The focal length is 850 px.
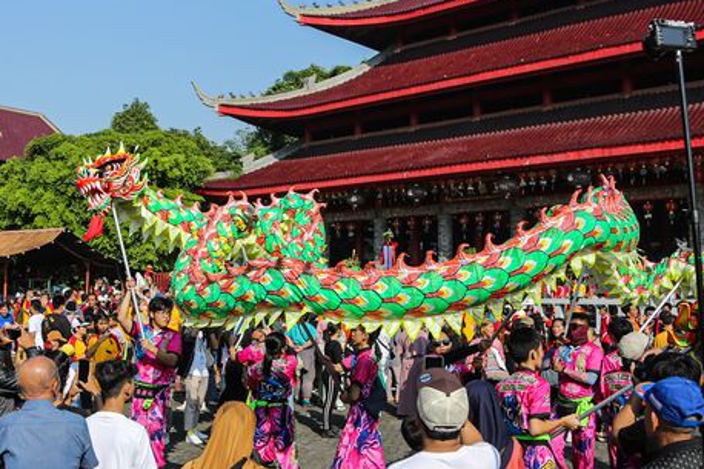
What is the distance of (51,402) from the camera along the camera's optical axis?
13.1ft

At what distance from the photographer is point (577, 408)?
6915mm

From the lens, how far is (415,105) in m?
24.8

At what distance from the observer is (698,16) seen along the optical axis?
19.6 meters

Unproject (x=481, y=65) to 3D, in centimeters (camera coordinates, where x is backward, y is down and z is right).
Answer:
(-2277, -443, 338)

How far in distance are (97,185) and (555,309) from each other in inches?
355

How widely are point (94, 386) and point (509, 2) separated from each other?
19734mm

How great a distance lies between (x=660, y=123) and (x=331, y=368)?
13.9 m

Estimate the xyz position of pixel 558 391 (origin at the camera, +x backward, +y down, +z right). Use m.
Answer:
(-7.00, 1.26, 1.65)

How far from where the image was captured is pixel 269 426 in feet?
22.2

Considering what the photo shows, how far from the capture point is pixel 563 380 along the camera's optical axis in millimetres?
6952

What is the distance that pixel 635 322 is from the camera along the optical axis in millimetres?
9525

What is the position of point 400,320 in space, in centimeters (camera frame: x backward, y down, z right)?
(-640, 64, 36)

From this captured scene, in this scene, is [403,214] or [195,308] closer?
[195,308]

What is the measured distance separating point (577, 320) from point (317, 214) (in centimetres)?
255

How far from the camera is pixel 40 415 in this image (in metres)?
3.84

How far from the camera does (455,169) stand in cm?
2095

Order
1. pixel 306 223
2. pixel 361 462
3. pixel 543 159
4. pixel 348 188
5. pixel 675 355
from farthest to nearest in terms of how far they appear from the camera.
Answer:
pixel 348 188 → pixel 543 159 → pixel 306 223 → pixel 361 462 → pixel 675 355

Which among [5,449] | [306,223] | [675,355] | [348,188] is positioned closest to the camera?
[5,449]

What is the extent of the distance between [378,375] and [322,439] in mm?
3732

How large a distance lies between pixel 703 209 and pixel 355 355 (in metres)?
14.8

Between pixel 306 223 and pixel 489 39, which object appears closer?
pixel 306 223

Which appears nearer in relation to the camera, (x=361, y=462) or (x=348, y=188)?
(x=361, y=462)
